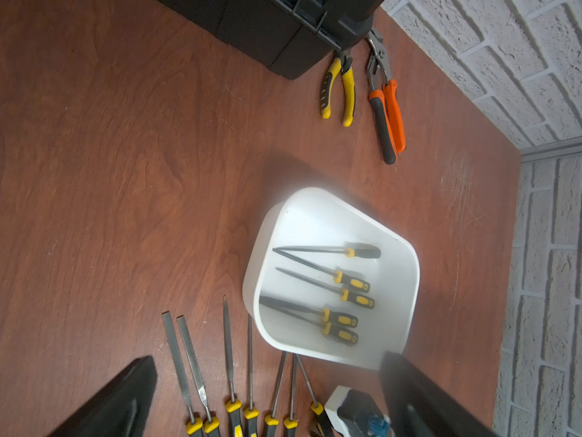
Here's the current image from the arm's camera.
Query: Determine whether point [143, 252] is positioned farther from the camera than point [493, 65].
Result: No
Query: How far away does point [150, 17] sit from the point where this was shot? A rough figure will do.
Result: 10 inches
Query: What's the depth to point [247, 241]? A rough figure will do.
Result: 12 inches
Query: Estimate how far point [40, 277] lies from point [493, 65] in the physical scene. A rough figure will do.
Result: 31 inches
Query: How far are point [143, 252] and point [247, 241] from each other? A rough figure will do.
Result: 4 inches
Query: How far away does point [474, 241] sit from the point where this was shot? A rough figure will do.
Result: 23 inches
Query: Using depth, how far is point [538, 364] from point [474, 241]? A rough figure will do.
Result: 13 inches
